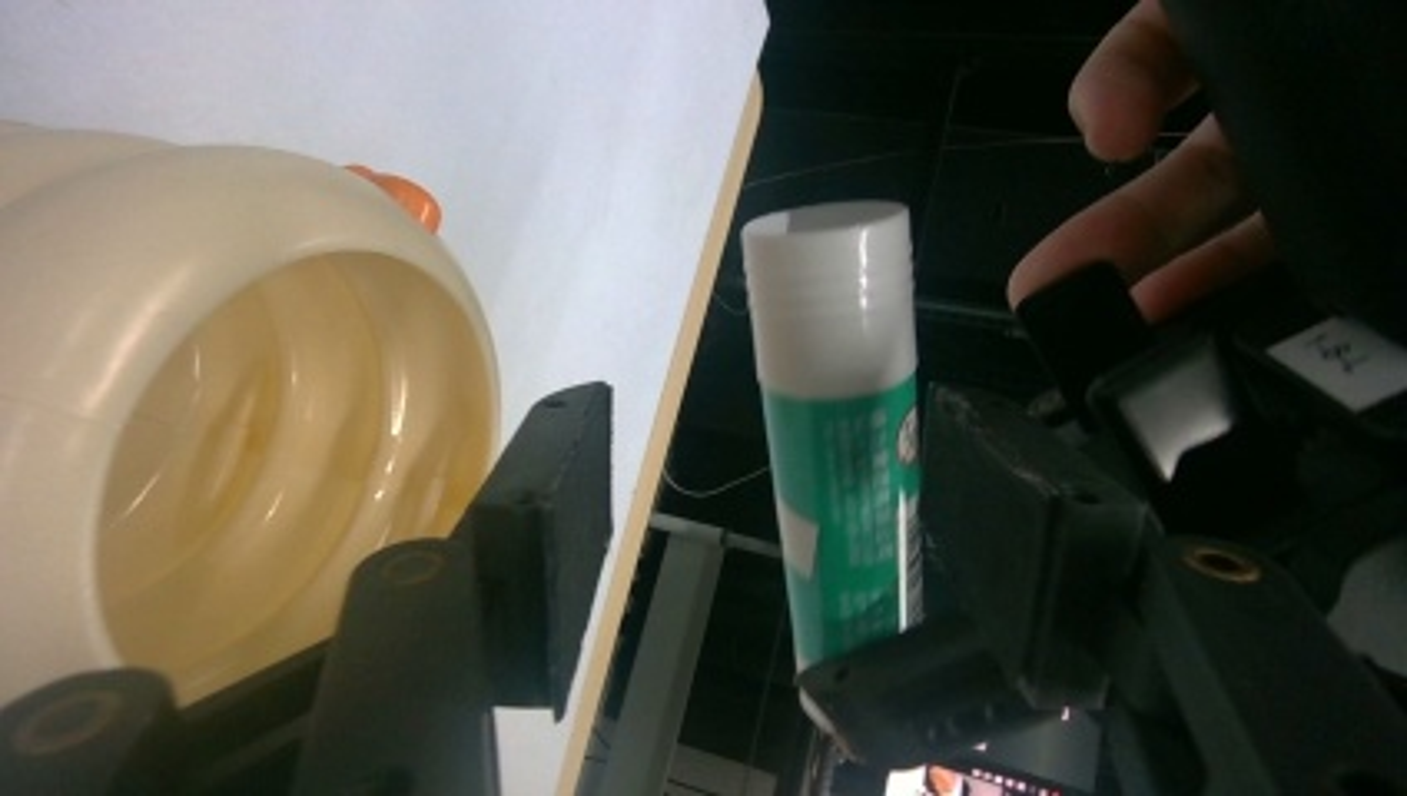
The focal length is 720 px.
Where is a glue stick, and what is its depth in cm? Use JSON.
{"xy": [827, 253], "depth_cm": 11.5}
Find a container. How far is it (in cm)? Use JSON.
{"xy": [250, 373], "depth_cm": 18.7}
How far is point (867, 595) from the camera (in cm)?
13.4
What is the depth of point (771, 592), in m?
1.754
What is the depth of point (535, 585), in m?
0.076
